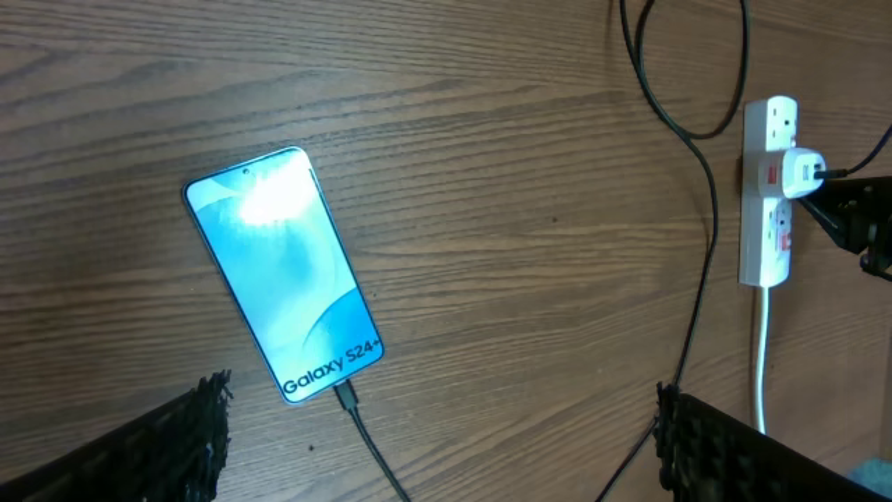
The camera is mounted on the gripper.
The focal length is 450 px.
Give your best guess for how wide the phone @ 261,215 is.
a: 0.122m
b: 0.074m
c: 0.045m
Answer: b
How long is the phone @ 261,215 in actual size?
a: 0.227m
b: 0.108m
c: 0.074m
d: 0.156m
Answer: d
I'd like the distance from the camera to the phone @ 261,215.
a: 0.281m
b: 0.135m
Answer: a
